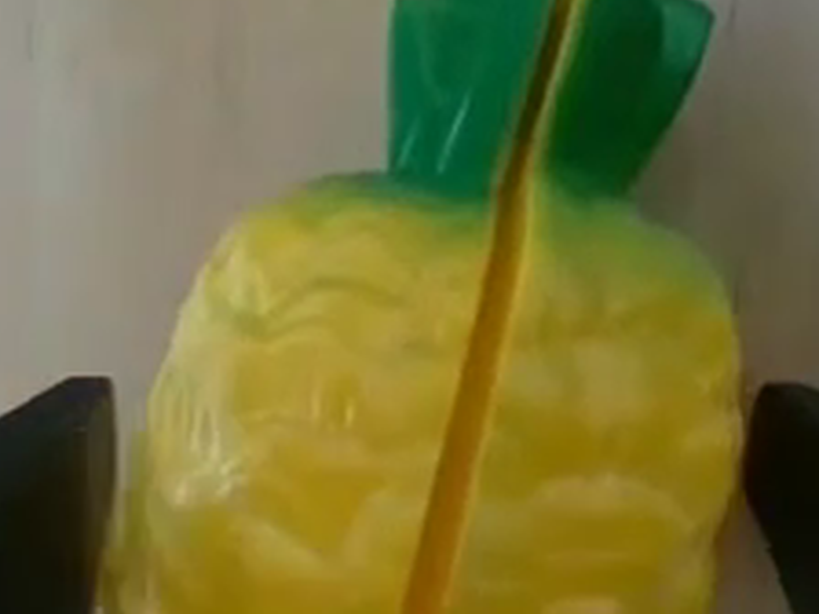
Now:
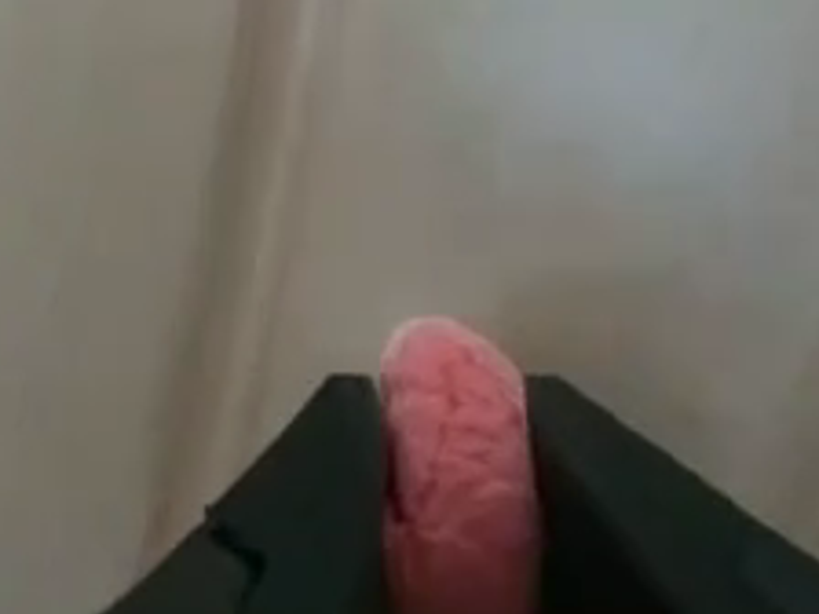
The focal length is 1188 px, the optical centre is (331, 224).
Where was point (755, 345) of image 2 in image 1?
out of view
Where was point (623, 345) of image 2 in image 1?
out of view
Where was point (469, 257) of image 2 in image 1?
out of view
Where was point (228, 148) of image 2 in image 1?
out of view
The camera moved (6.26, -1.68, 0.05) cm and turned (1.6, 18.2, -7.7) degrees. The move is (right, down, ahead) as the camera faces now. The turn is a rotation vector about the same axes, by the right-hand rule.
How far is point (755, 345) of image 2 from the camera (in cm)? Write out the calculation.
Same point in image 1: out of view, so can't triangulate
Depth by eye ~ 11.9 cm
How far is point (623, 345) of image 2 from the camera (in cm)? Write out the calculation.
Same point in image 1: out of view, so can't triangulate
Depth by eye ~ 11.9 cm
